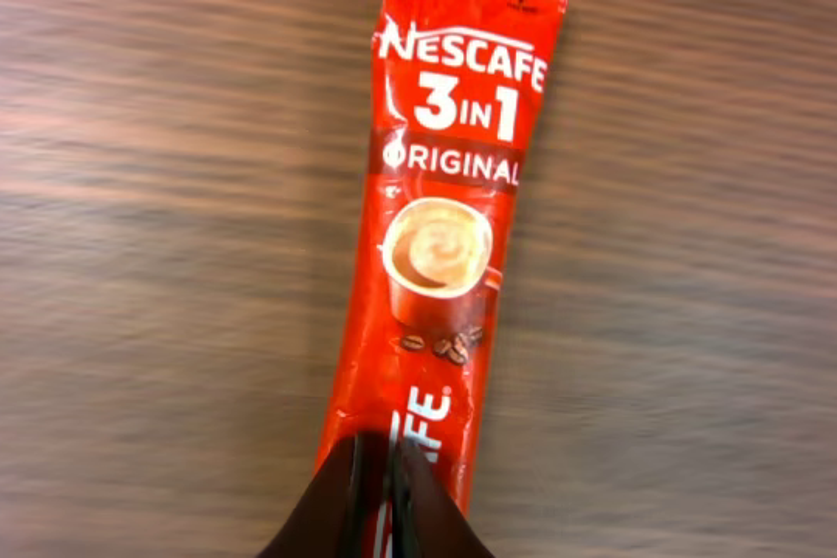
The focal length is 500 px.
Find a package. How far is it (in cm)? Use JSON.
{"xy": [461, 48], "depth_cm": 8.4}
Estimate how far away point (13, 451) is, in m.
0.093
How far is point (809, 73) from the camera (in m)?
0.102
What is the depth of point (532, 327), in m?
0.100
